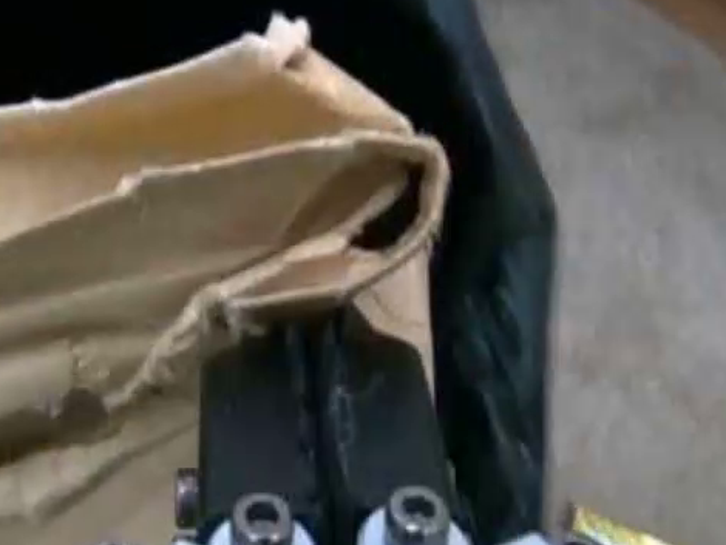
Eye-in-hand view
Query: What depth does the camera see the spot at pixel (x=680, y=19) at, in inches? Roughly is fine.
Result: approx. 37 inches
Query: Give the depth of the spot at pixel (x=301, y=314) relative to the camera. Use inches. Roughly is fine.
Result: approx. 5 inches
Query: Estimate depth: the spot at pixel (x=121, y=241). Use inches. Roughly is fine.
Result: approx. 4 inches
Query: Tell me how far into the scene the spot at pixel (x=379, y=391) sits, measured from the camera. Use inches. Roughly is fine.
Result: approx. 4 inches
